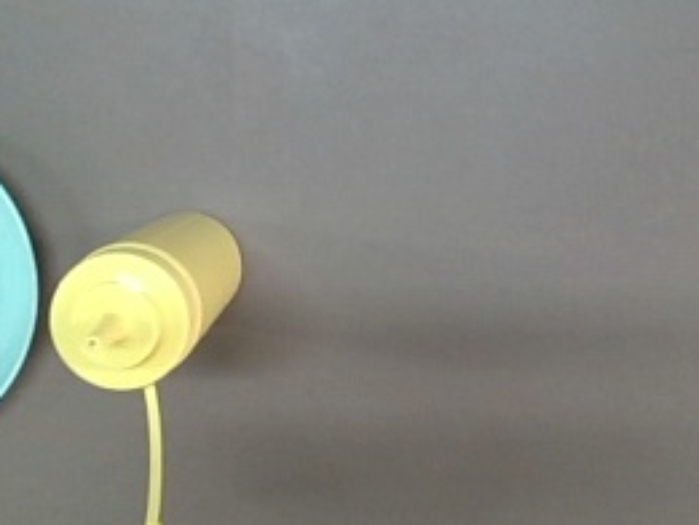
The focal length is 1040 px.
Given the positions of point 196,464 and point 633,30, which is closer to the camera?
point 633,30

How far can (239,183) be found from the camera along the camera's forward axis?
60.7cm

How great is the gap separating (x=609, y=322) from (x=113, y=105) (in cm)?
31.6

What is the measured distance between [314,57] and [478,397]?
0.727ft

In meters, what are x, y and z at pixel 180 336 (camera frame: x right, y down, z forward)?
(-0.073, 0.031, 0.453)

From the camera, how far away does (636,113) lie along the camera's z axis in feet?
1.942

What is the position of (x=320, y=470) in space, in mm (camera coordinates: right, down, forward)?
(-17, 124, 629)

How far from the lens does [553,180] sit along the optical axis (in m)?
0.599

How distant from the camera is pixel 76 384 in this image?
2.060 feet

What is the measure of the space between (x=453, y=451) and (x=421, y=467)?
2.2 cm

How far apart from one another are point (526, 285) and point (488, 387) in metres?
0.065

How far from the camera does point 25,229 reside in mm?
615

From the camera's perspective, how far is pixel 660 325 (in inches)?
23.94

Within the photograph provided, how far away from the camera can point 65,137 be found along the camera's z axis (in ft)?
1.992

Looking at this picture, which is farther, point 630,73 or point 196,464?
point 196,464

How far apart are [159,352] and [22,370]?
21.1cm

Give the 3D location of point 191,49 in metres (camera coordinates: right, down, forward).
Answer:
(-0.091, -0.123, 0.597)

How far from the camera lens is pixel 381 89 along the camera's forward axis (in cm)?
59.6

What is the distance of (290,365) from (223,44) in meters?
0.192

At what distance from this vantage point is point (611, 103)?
0.592 m

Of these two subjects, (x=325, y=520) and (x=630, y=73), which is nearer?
(x=630, y=73)
